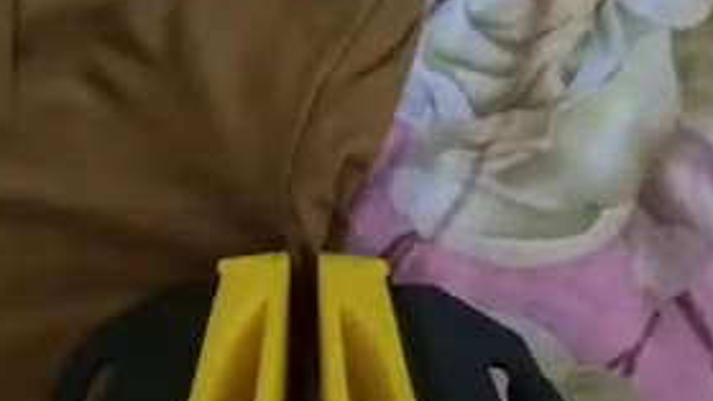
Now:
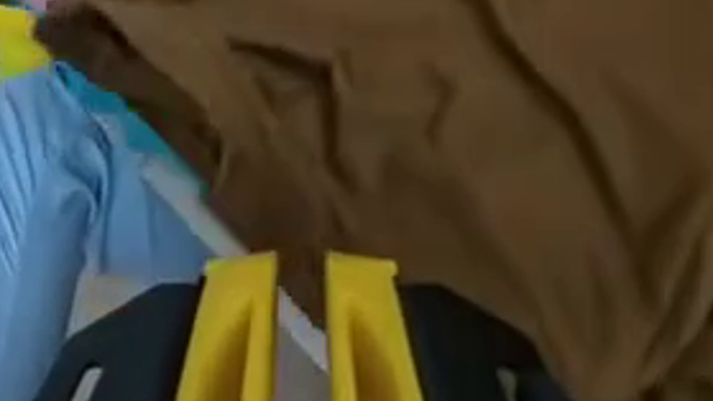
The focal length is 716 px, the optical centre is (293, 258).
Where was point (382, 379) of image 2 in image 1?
on the gripper
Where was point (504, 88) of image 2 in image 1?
out of view
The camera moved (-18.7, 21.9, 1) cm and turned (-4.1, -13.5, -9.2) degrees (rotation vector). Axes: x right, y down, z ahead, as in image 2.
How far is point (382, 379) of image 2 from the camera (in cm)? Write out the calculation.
In image 1: it moves with the camera, so can't triangulate
Depth ≈ 9.4 cm
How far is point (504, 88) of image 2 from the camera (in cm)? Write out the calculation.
In image 1: out of view, so can't triangulate
Depth ≈ 22.9 cm
